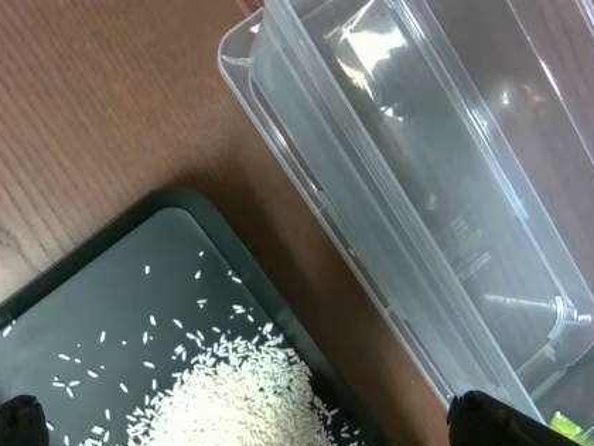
you're the gripper. is the black tray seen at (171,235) less than 31 centimetres from your fingertips?
A. Yes B. No
Answer: A. Yes
